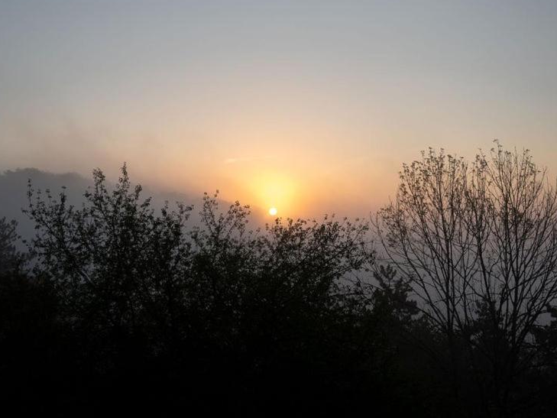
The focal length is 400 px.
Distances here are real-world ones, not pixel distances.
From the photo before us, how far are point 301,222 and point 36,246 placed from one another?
26.4ft

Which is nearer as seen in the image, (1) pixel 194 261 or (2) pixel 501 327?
(1) pixel 194 261

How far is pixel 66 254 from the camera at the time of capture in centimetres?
1210

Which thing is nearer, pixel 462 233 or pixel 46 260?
pixel 46 260

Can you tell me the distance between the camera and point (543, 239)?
1370 cm

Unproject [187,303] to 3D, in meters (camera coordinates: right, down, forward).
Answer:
(-2.64, 2.77, 12.00)

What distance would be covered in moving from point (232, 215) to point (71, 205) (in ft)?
16.0

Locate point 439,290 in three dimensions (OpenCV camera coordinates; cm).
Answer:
(637, 320, 1562)

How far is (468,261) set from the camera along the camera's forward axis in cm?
1511

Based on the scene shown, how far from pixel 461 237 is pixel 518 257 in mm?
1975

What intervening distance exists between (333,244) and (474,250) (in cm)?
536

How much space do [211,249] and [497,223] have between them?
1011cm

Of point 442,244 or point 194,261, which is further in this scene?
point 442,244

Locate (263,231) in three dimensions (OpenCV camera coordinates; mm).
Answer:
(-538, 826, 14590)

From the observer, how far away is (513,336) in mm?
13639

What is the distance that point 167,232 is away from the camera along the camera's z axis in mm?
12277

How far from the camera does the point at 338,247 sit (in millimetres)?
13463

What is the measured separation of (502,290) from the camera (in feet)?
45.5

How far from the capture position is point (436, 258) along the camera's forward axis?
49.6 ft

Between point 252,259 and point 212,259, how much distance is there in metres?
1.22

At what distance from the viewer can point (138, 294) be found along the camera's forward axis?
11713mm
